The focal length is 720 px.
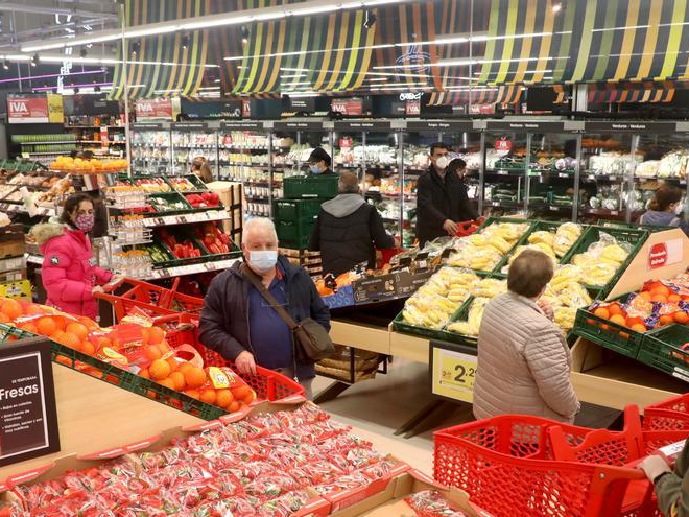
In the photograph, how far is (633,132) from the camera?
319 inches

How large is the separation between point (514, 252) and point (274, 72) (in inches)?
228

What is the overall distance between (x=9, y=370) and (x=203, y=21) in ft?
24.1

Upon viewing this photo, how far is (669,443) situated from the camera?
2627 millimetres

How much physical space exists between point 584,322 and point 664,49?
12.0 ft

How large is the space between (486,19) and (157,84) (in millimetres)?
5176

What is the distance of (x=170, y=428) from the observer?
2.45 m

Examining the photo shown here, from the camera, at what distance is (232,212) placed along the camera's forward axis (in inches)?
344

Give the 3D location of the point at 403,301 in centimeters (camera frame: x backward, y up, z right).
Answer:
(-548, -33, 45)

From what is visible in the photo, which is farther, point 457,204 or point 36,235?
point 457,204

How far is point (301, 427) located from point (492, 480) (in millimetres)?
682

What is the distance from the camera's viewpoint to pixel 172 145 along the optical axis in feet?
49.6

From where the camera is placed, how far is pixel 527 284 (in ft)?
10.1

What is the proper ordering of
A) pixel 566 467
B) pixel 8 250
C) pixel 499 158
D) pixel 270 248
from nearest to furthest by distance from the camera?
pixel 566 467 < pixel 270 248 < pixel 8 250 < pixel 499 158

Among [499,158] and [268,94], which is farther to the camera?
[268,94]

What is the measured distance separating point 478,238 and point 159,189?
355 cm

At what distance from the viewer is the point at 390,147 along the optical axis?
1109 cm

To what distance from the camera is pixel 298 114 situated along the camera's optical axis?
1400 cm

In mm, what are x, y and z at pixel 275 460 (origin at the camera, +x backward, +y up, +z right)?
(-2278, -638, -219)

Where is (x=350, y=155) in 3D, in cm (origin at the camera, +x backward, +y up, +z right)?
(-1155, 166, 10)

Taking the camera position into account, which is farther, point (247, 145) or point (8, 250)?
point (247, 145)

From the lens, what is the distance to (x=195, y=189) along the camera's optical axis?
25.3 feet

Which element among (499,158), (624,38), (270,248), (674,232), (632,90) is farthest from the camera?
(632,90)
